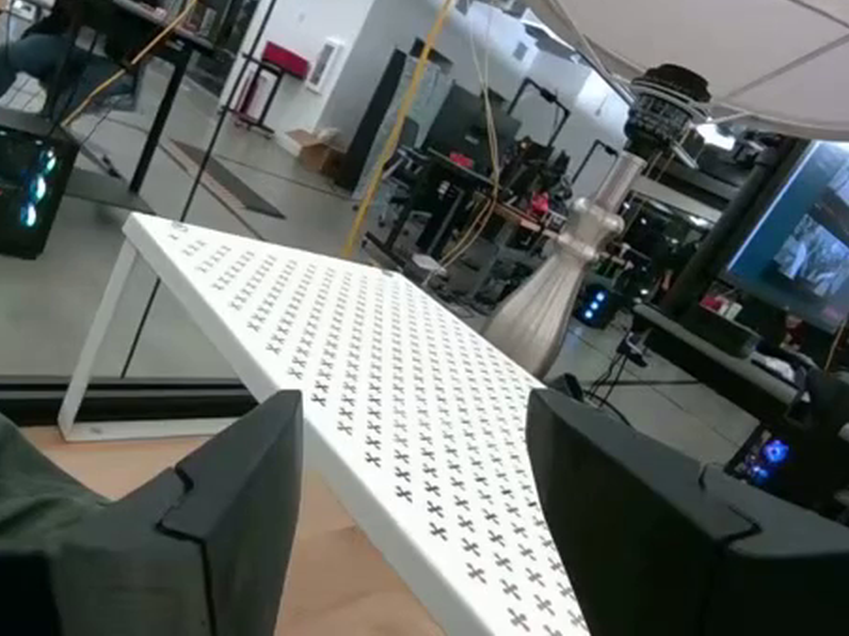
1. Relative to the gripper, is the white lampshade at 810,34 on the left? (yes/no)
no
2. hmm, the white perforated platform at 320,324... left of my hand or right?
left
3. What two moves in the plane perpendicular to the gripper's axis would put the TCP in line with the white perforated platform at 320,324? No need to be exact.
left 0.03 meters and down 0.05 meters
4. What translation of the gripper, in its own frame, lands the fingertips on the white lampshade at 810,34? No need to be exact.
right 0.21 meters, up 0.08 meters and forward 0.22 meters
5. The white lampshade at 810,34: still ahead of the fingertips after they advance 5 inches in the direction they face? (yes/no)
yes
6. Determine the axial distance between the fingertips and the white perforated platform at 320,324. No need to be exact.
0.17 meters
